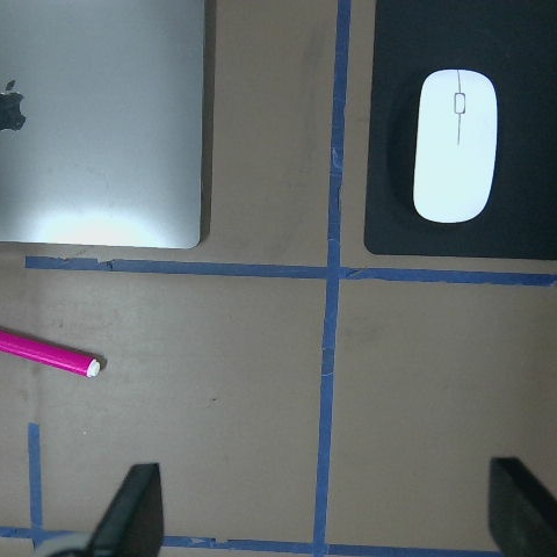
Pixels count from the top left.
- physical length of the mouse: 11.1 cm
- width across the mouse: 5.8 cm
